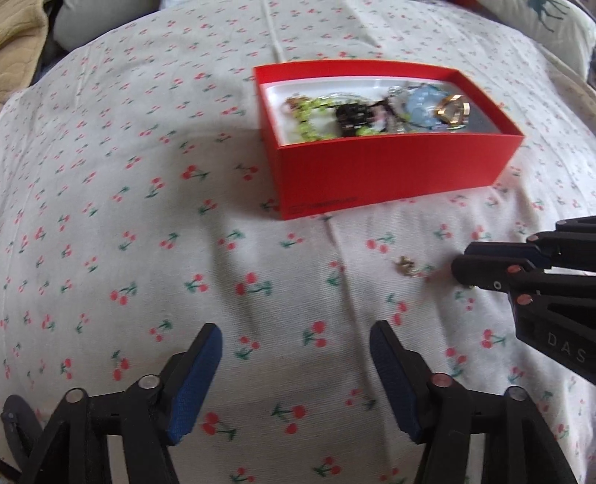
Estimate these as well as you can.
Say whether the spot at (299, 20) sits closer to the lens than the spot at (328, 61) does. no
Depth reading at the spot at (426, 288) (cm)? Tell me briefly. The depth is 14.5cm.
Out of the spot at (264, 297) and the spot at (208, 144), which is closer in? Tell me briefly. Looks like the spot at (264, 297).
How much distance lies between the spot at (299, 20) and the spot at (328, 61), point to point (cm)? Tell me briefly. Roughly 23.5cm in a straight line.
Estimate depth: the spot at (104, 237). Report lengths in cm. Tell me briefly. Depth: 15.5cm.
